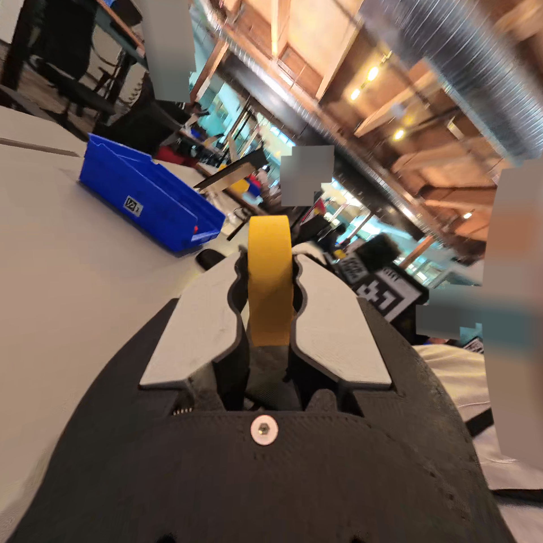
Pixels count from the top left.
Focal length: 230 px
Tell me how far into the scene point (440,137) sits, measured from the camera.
412 centimeters.
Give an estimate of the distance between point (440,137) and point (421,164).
Around 49 centimeters.
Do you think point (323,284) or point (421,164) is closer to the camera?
Point (323,284) is closest.
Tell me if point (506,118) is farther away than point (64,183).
Yes
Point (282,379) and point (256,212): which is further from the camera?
Point (256,212).
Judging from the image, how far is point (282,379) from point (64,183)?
roughly 66 centimeters
